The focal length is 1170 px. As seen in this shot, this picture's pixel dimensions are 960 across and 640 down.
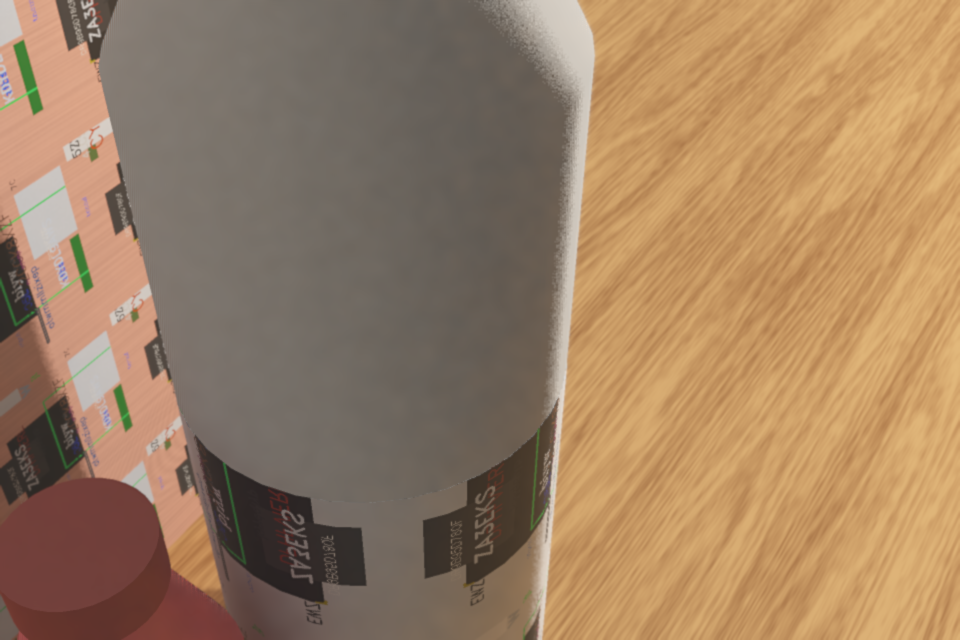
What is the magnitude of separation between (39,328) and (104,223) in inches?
1.31

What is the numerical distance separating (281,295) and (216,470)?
2.50 inches

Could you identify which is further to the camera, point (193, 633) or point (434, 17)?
point (193, 633)

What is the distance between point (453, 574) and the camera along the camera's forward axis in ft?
0.83

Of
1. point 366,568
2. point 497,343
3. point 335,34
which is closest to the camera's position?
point 335,34

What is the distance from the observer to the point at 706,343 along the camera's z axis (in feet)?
1.60

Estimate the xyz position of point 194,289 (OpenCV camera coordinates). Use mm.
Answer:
(-50, -5, 204)

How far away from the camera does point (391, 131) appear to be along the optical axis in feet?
0.58

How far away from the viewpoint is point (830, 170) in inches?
22.87

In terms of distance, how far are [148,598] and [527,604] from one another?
10.8 cm

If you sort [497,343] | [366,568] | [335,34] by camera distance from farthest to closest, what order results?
[366,568] > [497,343] > [335,34]

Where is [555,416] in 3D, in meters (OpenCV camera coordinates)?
(0.017, 0.021, 0.255)

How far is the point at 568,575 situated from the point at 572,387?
9.0cm

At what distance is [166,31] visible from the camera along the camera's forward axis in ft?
0.59

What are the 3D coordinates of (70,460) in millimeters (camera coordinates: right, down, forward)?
(-121, 41, 344)

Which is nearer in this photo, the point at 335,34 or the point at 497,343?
the point at 335,34

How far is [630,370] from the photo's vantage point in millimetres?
476

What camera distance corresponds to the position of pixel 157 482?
1.270 feet

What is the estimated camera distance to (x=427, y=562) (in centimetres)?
24.8

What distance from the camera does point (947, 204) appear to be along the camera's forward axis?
56.2 cm

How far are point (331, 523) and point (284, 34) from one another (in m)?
0.10

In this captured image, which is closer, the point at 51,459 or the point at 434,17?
the point at 434,17

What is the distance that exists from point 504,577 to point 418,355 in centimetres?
8.4
